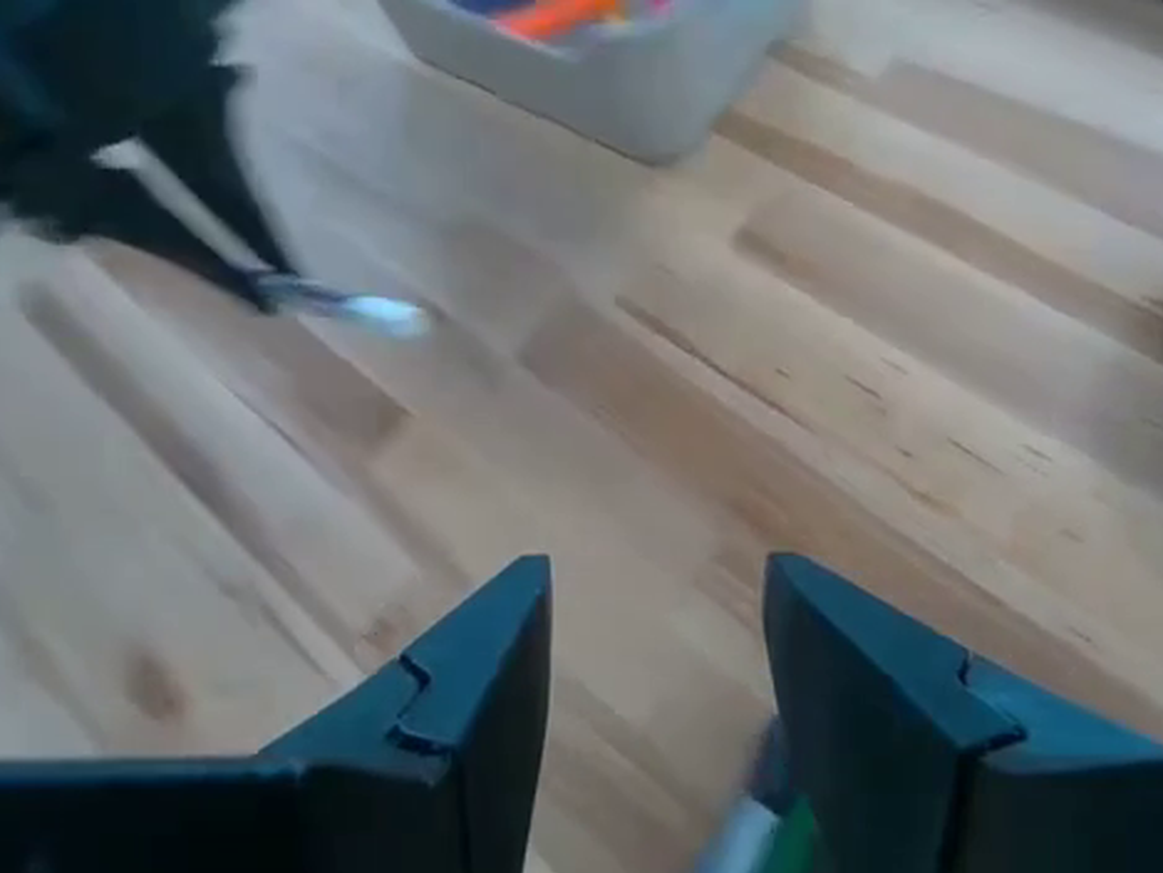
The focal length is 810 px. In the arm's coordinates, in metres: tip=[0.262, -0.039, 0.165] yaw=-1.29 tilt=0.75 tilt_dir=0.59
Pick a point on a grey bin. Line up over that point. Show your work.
Grey bin: at (638, 78)
Going straight down, the gripper lands at: (768, 676)
Error right in the image ≈ -0.025 m
Error up in the image ≈ 0.202 m
Image right, in the arm's axes = (cos(yaw), sin(yaw)) = (cos(-1.29), sin(-1.29)) = (0.277, -0.961)
Image up, in the arm's axes = (-sin(yaw), cos(yaw)) = (0.961, 0.277)
Move = error right × image right + error up × image up = -0.025 × (0.277, -0.961) + 0.202 × (0.961, 0.277) = (0.187, 0.080) m
New position = tip + move = (0.262, -0.039) + (0.187, 0.080) = (0.449, 0.041) m
Length of the move = √(0.187² + 0.080²) = 0.203 m
Lined up before the move (within 0.02 m)? 0.203 ≥ 0.02, so no
